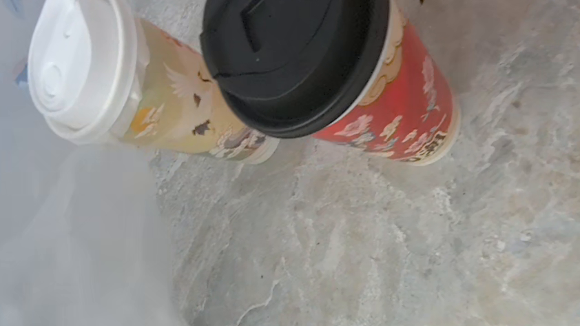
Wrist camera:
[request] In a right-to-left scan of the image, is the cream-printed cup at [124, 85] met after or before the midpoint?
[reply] after
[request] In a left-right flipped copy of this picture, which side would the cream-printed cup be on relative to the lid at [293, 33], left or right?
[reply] right
